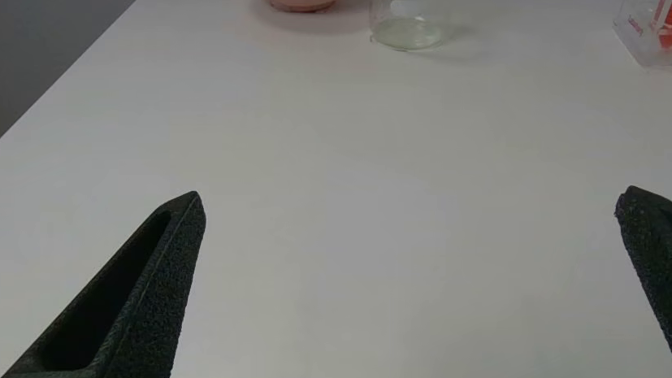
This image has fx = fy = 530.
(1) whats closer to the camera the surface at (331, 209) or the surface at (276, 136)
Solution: The surface at (331, 209).
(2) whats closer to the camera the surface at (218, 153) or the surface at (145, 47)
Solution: The surface at (218, 153).
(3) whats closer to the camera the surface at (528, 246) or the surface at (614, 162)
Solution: The surface at (528, 246).
